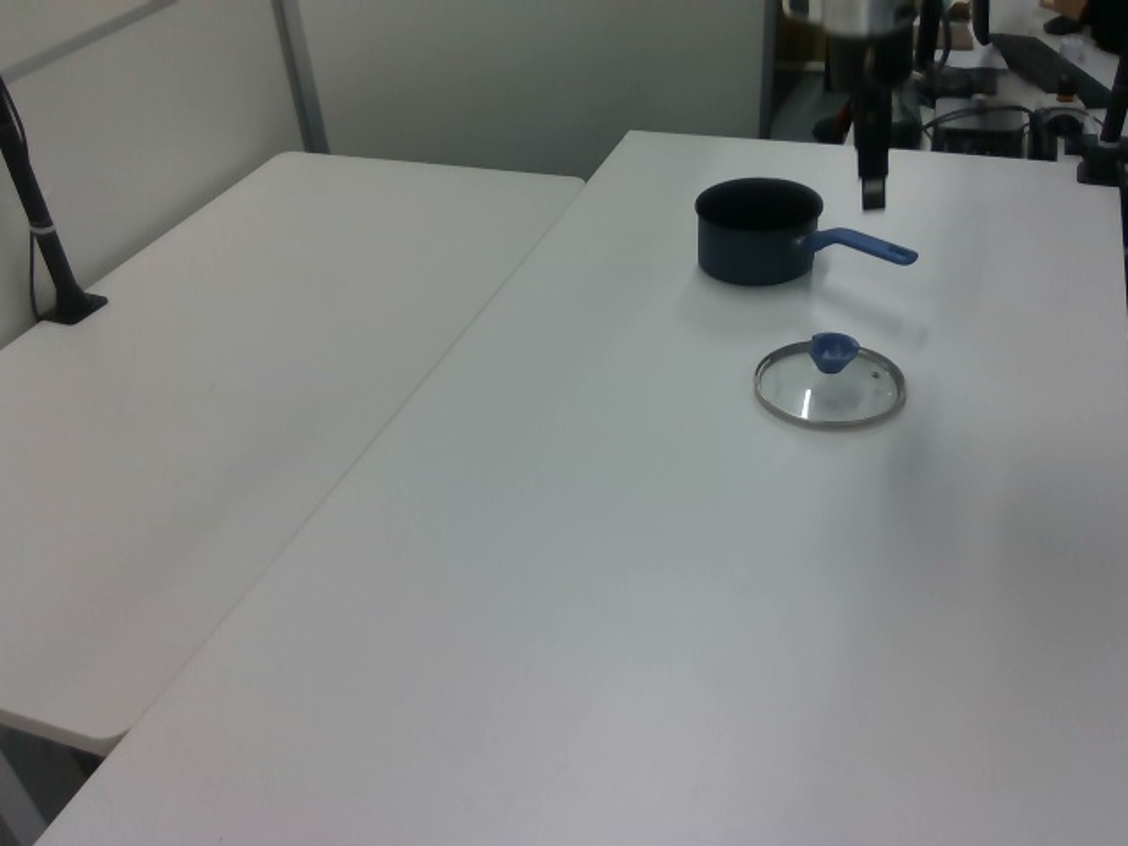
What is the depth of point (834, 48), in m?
0.989
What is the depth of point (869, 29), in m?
0.950
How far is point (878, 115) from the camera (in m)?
0.998
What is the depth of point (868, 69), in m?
0.978
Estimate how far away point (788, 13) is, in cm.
102.9
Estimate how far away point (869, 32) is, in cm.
95.2
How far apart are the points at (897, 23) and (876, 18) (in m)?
0.021
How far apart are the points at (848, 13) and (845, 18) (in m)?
0.006
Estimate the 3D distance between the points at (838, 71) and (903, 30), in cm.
6.6
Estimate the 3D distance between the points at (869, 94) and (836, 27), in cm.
7.0
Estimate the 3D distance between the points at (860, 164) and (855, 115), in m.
0.060
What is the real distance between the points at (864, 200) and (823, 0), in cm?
19.0
